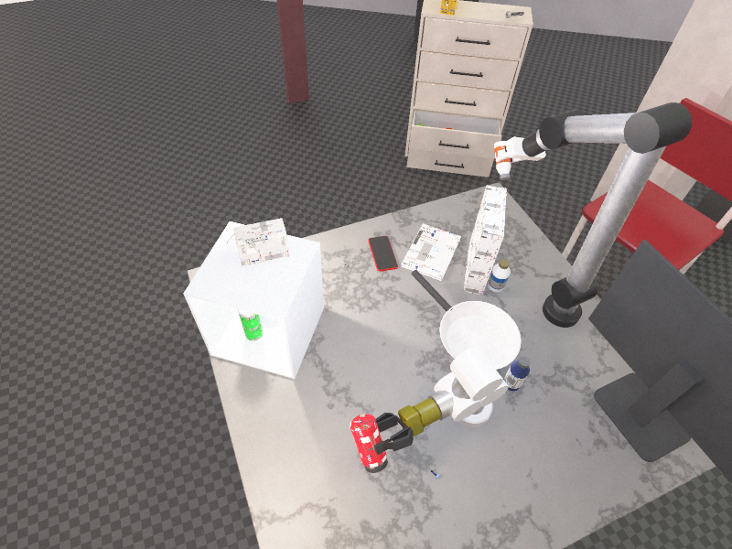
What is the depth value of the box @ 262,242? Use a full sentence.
In this image, the depth of the box @ 262,242 is roughly 122 centimetres.

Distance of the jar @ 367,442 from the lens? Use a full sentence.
From where the picture was taken, the jar @ 367,442 is about 112 centimetres away.

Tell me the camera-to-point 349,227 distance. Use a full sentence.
Point 349,227 sits 178 centimetres from the camera.

